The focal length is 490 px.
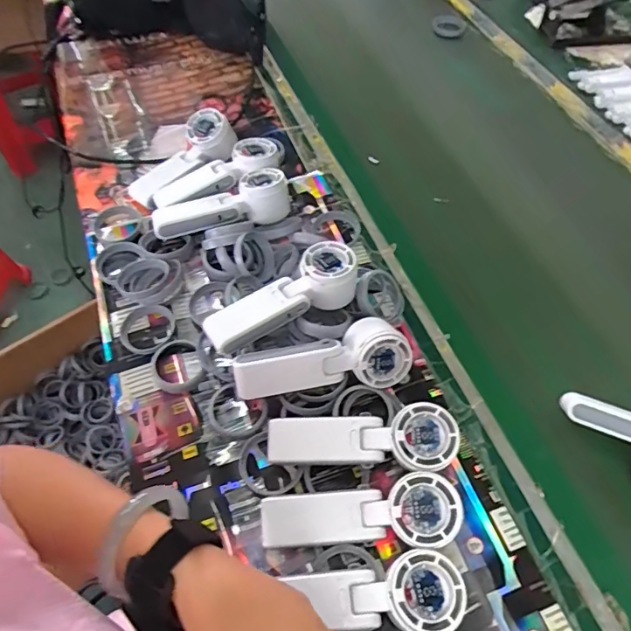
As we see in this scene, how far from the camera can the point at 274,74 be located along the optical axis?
2.750 feet

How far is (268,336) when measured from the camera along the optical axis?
50.0 centimetres

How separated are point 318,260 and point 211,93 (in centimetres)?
47.0

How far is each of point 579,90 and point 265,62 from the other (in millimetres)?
520

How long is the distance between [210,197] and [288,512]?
0.394 metres

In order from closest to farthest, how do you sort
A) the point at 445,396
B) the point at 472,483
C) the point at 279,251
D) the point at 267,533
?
the point at 267,533
the point at 472,483
the point at 445,396
the point at 279,251

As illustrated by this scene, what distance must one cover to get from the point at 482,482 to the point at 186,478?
276 mm

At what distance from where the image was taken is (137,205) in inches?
26.40

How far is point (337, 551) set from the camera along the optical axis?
41.5 centimetres

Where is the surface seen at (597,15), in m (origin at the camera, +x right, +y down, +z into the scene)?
(0.489, -0.521, 0.848)

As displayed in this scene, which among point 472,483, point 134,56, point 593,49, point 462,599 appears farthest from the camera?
point 134,56

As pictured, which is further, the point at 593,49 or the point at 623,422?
the point at 593,49

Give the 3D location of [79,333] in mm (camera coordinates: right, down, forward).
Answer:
(-552, 42, 1141)

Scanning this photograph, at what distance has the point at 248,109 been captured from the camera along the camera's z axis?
77.9 cm

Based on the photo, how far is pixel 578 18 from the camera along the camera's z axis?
861 millimetres

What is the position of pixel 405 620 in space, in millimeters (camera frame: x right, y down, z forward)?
(65, 222, 356)

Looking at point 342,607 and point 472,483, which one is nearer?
point 342,607

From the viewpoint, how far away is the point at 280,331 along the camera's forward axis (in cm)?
50.6

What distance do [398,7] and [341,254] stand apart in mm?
996

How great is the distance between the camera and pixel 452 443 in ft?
1.366

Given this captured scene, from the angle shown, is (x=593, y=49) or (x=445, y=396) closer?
(x=445, y=396)

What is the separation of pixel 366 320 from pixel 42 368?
38.37 inches

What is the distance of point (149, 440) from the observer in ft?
1.578
